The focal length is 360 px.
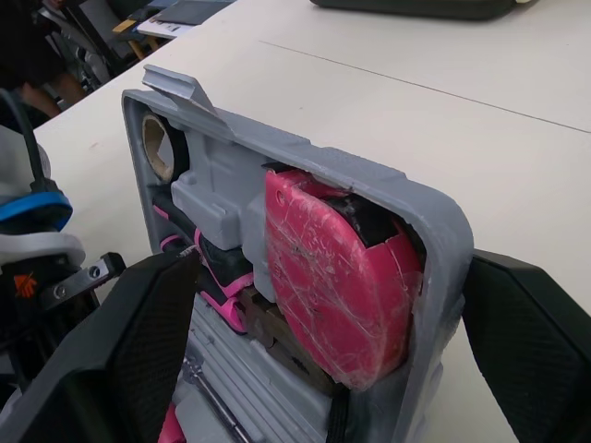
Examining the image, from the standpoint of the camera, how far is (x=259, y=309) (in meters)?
0.142

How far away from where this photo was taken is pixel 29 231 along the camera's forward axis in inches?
7.38

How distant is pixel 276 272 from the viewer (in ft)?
0.386

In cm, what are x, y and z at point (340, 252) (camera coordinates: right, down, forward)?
(1.0, 0.7, 8.5)

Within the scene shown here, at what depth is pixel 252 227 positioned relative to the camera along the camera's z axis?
0.135 m

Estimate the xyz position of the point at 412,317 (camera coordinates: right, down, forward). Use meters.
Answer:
(0.028, 0.023, 0.088)

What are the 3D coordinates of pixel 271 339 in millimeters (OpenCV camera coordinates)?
(-10, 46, 144)

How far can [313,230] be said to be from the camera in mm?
91

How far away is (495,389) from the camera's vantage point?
77mm

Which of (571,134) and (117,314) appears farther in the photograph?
(571,134)

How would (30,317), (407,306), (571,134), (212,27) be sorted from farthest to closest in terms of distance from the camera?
(212,27), (571,134), (30,317), (407,306)

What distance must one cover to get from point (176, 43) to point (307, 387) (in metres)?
0.659

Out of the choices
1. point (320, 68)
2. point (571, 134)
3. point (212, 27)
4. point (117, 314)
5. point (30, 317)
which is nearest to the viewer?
point (117, 314)

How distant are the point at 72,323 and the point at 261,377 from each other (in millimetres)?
98

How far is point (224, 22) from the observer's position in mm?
618

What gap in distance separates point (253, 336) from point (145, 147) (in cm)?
10.3

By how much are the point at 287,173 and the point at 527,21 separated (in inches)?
14.17

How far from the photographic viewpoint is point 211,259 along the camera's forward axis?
156 millimetres

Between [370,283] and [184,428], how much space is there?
0.128 m

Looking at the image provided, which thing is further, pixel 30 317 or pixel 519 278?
pixel 30 317

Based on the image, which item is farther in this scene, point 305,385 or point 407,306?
point 305,385

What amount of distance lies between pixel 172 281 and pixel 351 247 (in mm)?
41

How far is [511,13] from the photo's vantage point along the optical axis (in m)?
0.347
